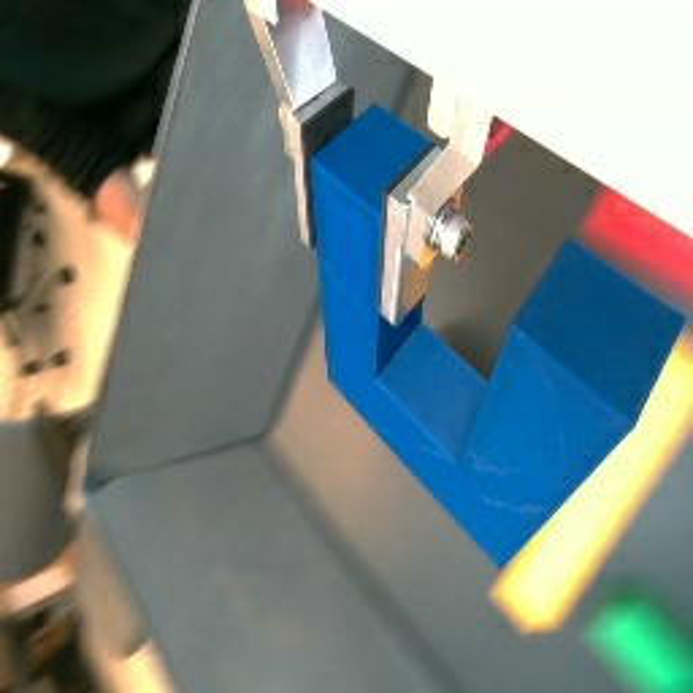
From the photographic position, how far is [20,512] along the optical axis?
1261 millimetres

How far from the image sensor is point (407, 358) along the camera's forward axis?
175 millimetres

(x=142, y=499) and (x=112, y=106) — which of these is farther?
(x=112, y=106)

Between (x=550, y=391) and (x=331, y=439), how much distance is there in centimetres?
41.4

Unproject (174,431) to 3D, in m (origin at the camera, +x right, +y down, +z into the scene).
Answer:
(-0.212, 0.083, 0.544)

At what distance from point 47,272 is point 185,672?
9.349 feet

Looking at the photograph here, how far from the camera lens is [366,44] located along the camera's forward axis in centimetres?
43.1

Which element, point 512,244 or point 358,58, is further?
point 358,58

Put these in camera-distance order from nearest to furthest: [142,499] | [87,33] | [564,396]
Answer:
[564,396]
[142,499]
[87,33]

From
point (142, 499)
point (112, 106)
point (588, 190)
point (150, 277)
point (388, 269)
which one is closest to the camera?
point (388, 269)

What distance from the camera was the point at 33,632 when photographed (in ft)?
5.254

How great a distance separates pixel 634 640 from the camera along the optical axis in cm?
30.7

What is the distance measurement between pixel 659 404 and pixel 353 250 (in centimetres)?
28.8

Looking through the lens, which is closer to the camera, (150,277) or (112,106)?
(150,277)

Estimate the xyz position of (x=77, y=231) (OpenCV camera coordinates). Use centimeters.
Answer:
(-155.2, -51.0, 248.3)

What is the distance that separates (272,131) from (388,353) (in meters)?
0.339

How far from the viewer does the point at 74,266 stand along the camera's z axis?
98.40 inches

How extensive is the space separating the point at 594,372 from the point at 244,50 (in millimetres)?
428

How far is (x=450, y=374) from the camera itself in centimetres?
17.0

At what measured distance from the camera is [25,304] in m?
2.750

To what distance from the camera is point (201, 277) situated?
1.601ft

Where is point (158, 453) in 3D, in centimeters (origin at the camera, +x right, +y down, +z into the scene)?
(-23.7, 10.6, 55.2)

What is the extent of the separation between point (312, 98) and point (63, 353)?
2.959 m
